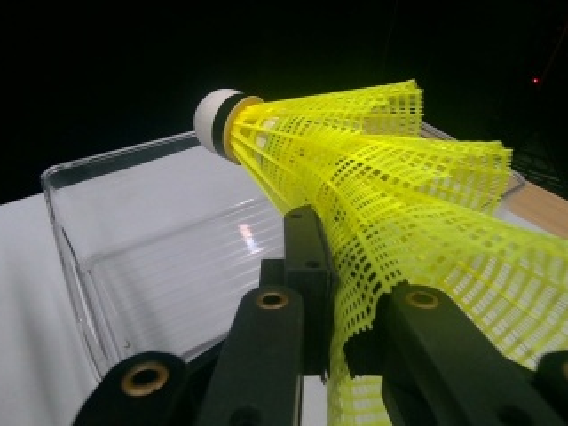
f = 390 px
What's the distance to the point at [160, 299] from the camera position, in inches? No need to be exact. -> Somewhere near 10 in.
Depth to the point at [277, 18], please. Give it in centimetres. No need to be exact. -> The camera is 89 cm from the point at [277, 18].
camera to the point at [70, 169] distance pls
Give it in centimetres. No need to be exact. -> 23 cm.
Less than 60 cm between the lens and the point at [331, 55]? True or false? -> false
